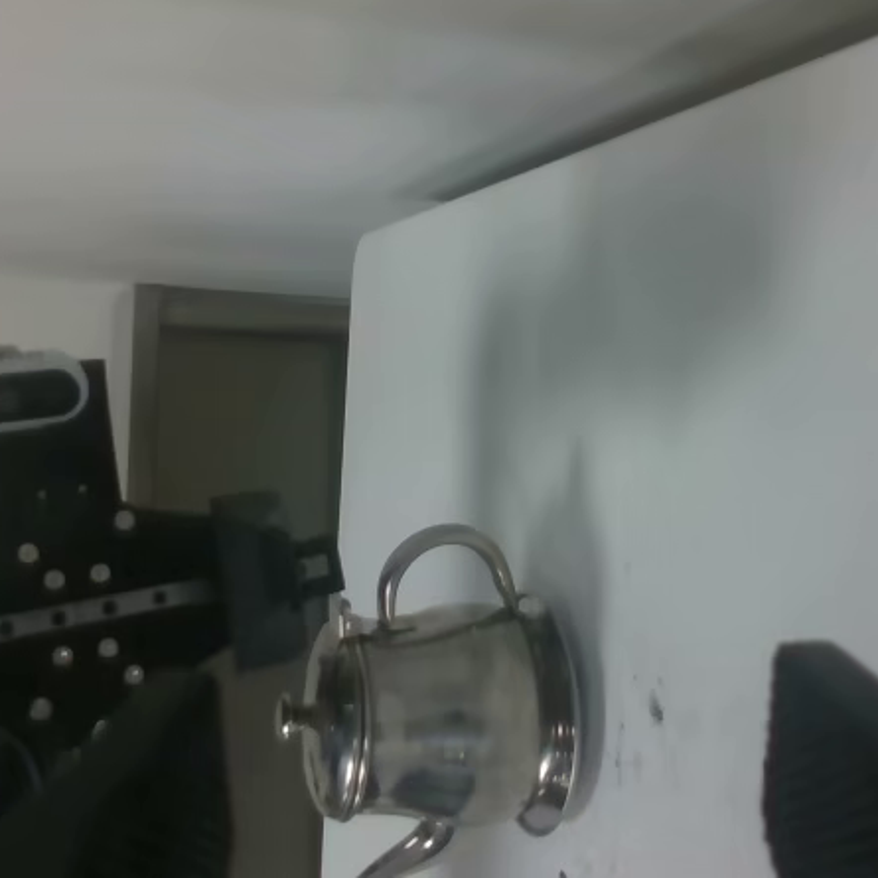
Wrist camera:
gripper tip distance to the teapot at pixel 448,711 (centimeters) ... 35.0
